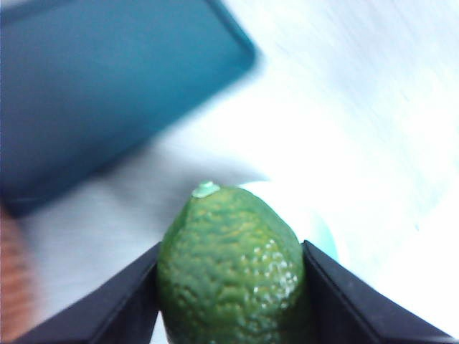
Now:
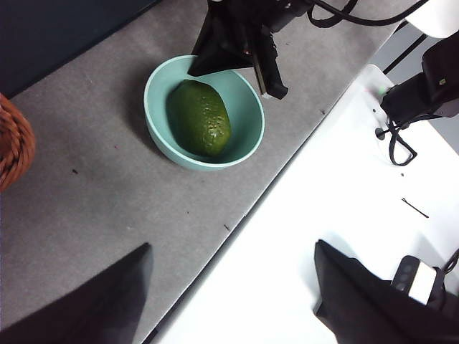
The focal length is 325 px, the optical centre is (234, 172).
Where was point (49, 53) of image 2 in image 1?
[93, 153]
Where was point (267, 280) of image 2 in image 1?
out of view
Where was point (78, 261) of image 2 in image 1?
out of view
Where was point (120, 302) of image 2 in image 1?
on the gripper
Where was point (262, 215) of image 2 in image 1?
out of view
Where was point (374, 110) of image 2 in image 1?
out of view
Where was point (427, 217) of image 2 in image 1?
out of view
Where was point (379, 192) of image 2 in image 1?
out of view
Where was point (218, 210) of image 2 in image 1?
out of view
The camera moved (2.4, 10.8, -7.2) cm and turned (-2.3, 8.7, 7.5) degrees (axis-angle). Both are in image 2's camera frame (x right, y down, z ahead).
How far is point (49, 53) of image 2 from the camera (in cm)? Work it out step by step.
Same point in image 1: (93, 153)
Lens distortion: small
Corrected for the turn = (93, 153) rotated by (2.3, -8.7, -7.5) degrees = (27, 161)
Disparity in y = 161 - 53 = 108 px
Pixels from centre = 161 - 172 = -11 px
Depth = (focal length * move down - pixels from centre * move ahead) / disparity = (325 * 10.8 - (-11) * (-7.2)) / 108 = (3510 - 79.2) / 108 = 3430.8 / 108 = 31.8 cm
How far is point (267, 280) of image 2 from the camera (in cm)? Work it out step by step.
Same point in image 1: out of view, so can't triangulate
Estimated depth: about 35.4 cm
